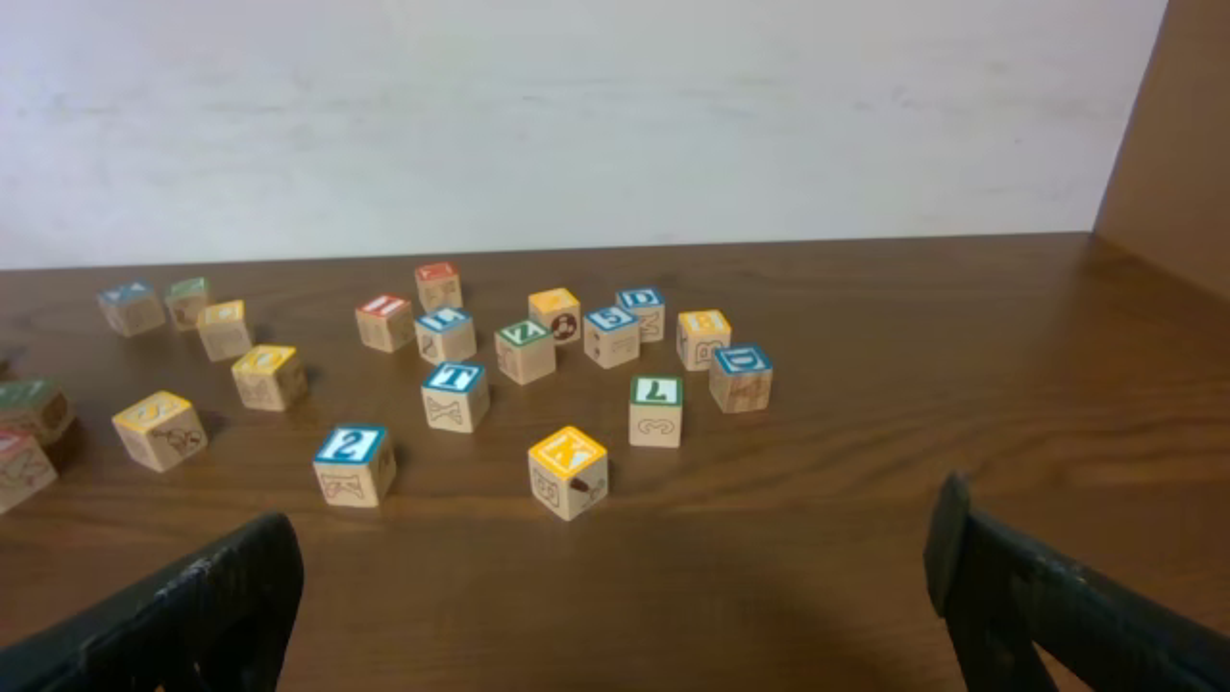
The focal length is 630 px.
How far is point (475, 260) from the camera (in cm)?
60.2
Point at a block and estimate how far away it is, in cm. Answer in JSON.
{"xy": [565, 458], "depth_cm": 31.3}
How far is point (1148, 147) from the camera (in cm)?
58.3
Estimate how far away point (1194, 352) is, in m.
0.447
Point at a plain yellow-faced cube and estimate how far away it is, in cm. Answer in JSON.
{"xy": [702, 333], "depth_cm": 41.9}
